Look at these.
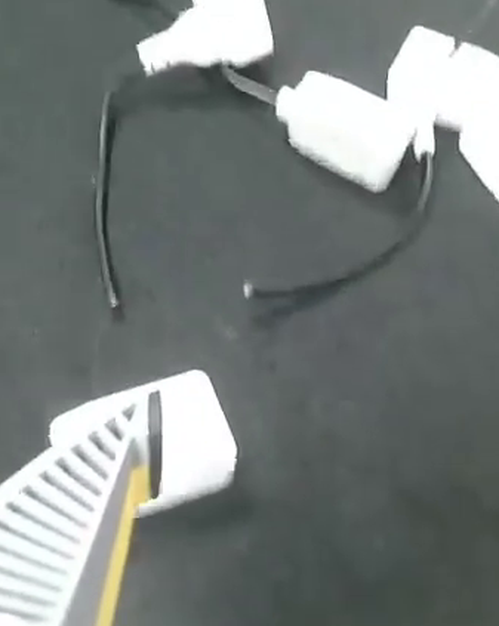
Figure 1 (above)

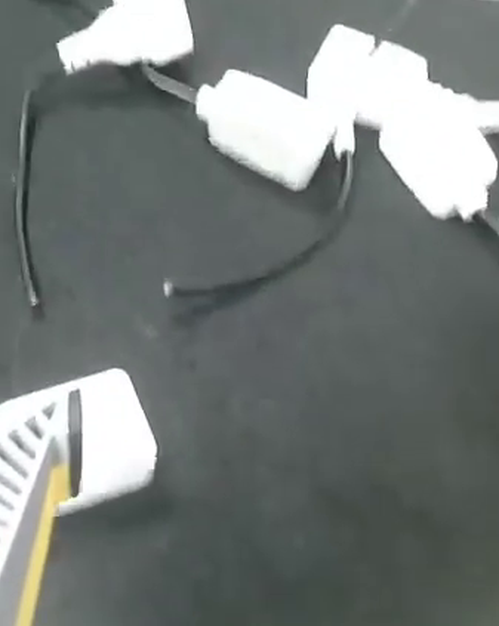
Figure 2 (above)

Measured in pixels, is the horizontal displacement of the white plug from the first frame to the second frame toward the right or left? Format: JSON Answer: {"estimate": "left"}
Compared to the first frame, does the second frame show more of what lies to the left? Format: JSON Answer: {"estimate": "no"}
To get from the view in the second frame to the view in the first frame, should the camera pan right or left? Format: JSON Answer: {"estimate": "left"}
